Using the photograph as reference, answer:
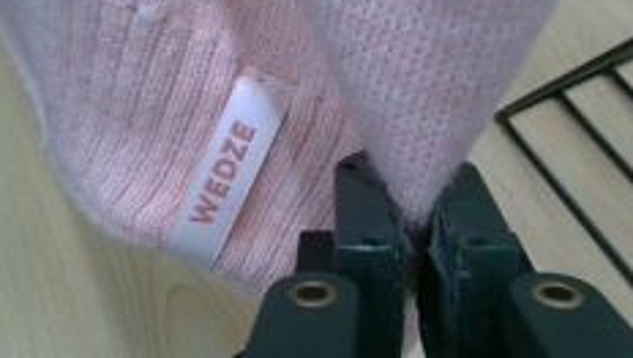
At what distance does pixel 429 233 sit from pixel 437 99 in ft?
0.07

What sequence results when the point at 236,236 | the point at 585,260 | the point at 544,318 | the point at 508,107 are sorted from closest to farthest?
1. the point at 544,318
2. the point at 236,236
3. the point at 585,260
4. the point at 508,107

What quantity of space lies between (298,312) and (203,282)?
0.19 meters

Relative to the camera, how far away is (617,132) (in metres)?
0.26

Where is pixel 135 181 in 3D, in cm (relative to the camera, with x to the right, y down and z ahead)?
(-4.2, 0.1, 14.1)

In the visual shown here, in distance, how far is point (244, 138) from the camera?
0.13m

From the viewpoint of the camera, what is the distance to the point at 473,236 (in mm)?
80

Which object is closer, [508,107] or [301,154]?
[301,154]

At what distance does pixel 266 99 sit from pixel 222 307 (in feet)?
0.46

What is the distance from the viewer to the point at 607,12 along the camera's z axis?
302mm

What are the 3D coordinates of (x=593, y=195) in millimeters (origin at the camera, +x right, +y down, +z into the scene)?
(119, 7, 249)

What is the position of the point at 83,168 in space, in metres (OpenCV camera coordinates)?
(-0.054, -0.003, 0.140)

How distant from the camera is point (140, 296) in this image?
9.77 inches

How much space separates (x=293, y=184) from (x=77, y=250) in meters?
0.16

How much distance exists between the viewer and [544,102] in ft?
0.91

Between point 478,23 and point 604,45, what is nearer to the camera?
point 478,23

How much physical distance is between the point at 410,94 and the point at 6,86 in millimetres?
292

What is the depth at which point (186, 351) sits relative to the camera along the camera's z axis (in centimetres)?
23.4

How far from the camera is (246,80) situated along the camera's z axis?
0.12 m

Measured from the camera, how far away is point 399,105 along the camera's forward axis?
3.46 inches

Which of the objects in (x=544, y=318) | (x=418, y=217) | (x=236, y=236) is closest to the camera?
(x=544, y=318)

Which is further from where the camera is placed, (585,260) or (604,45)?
(604,45)

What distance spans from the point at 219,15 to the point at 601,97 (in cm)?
22.2
